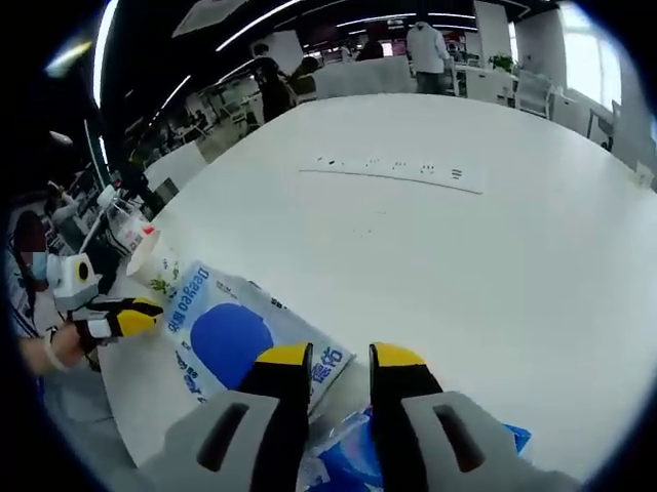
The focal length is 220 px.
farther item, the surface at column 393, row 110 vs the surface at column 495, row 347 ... The surface at column 393, row 110.
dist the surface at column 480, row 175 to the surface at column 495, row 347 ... 0.234 meters.
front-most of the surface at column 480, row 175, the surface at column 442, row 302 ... The surface at column 442, row 302.
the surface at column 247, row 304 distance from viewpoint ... 0.189 meters.
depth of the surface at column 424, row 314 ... 0.157 meters.
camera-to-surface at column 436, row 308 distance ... 0.157 meters.
